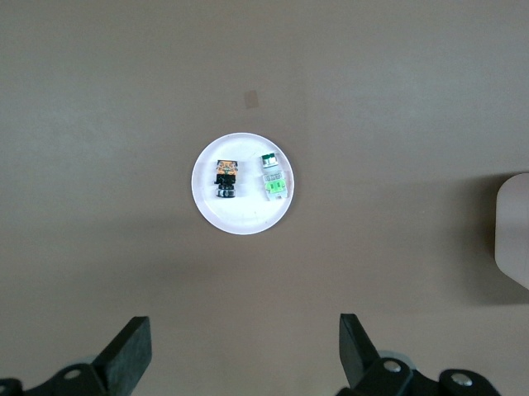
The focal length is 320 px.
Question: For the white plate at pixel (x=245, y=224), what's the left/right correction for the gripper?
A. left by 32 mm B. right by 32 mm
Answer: A

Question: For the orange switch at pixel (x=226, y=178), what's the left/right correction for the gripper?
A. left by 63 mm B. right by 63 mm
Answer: A

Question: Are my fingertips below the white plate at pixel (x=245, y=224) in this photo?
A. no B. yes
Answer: B

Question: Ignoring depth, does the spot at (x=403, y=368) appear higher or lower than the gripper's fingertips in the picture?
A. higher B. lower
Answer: B

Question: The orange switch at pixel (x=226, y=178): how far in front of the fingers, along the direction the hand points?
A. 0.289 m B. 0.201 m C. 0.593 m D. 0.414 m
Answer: D

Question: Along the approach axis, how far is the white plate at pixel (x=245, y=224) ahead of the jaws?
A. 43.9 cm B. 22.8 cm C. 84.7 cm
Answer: A

